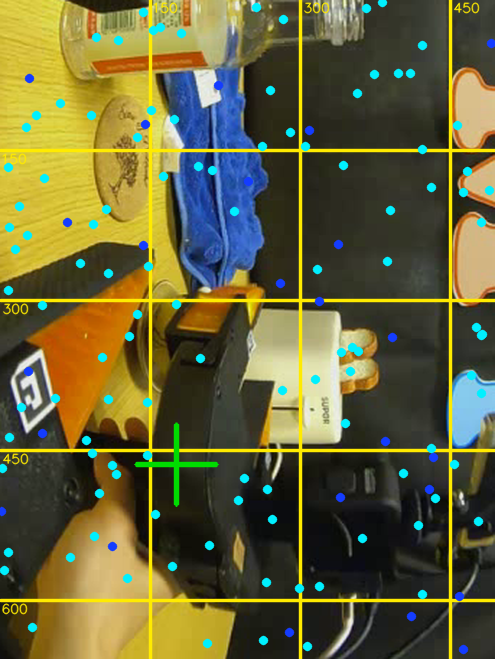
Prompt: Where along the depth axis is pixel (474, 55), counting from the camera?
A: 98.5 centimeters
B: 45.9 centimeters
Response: B

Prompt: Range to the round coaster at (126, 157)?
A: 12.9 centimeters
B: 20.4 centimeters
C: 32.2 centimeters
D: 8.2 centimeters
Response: C

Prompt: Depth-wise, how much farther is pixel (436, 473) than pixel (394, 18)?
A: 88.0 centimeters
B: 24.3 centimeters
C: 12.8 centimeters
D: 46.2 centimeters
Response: B

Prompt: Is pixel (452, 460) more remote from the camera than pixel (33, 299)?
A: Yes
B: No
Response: A

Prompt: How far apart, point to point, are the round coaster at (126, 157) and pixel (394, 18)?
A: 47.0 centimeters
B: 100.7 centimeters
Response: A

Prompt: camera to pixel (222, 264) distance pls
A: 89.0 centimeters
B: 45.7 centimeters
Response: B

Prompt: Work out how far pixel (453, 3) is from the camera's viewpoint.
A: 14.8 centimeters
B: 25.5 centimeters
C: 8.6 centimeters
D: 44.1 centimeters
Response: D

